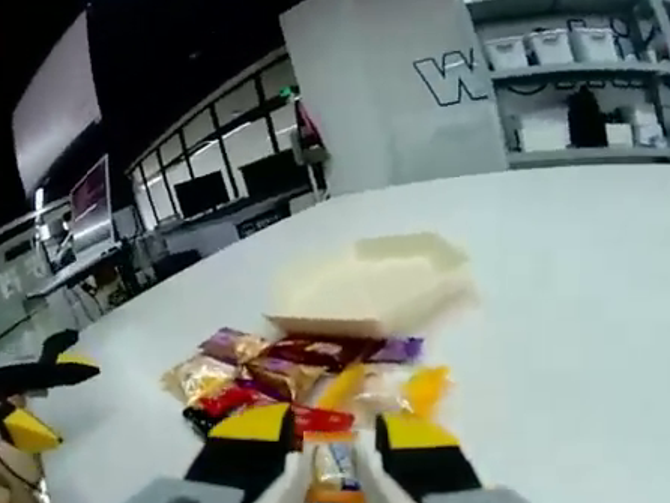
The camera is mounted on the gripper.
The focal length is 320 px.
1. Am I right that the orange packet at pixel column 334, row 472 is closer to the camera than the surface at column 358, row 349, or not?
Yes.
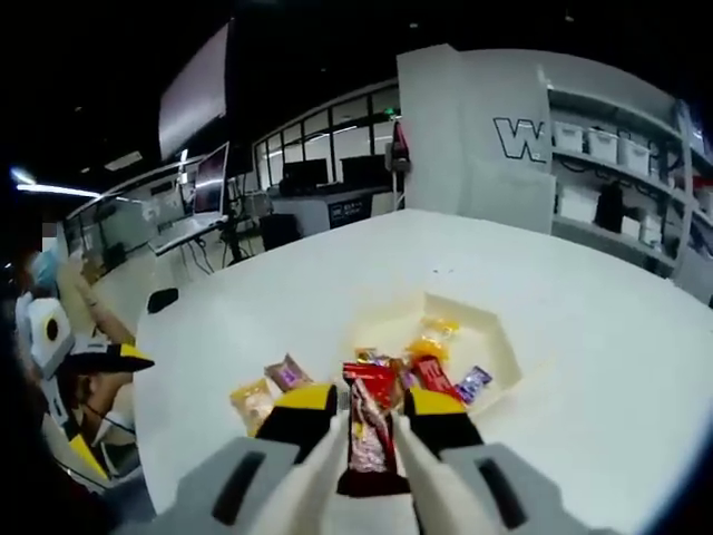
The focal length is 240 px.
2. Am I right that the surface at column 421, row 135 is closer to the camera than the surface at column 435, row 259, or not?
No.
